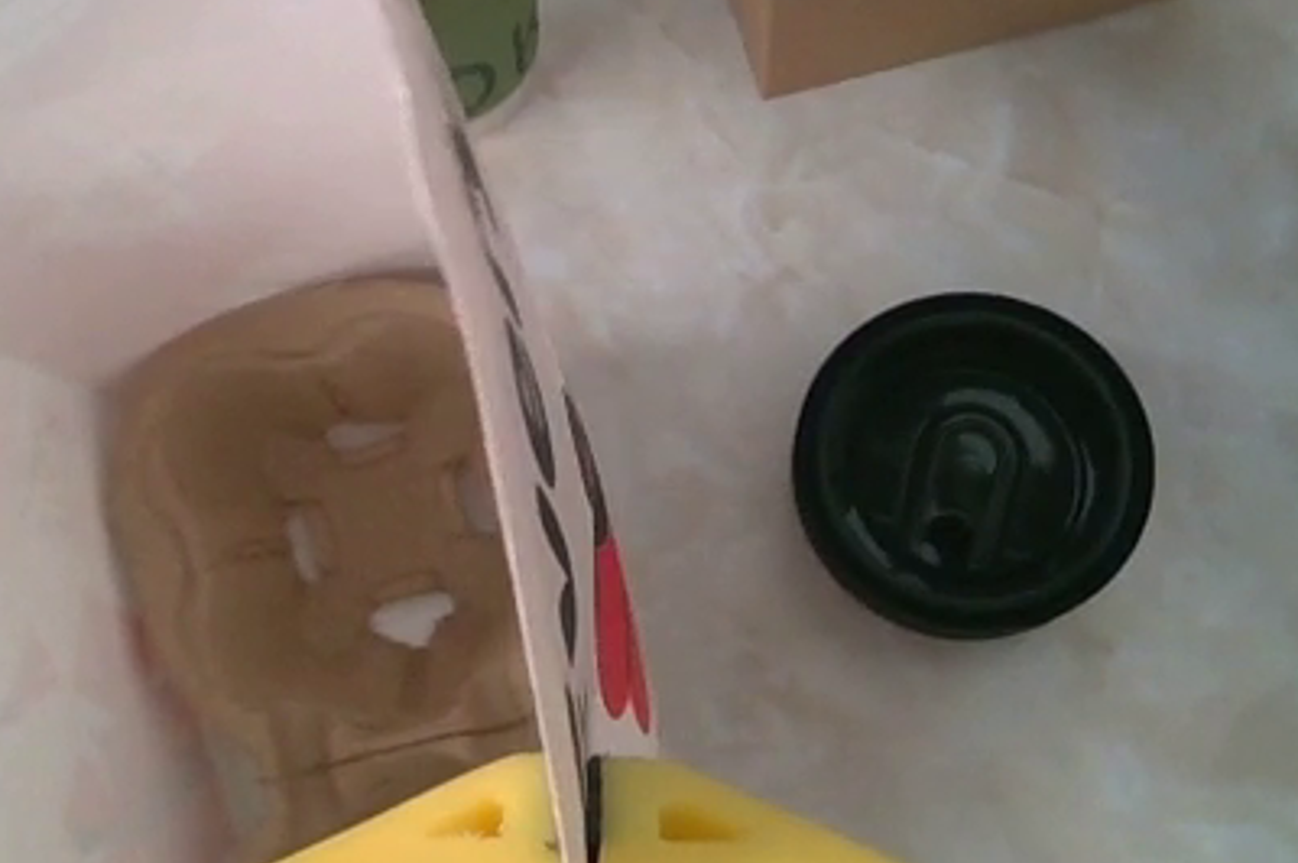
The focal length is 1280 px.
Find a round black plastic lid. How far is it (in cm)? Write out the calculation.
Position in the image: (971, 462)
Endpoints: (793, 465), (1153, 465)
Span in the image = 1153 - 793 = 360 px
True span ≈ 9.1 cm
Depth = focal length · true span / span in the image = 1280 · 9.1 / 360 = 32.4 cm
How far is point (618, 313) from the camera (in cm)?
39.3
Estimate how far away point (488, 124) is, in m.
0.417
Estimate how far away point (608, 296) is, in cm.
39.5
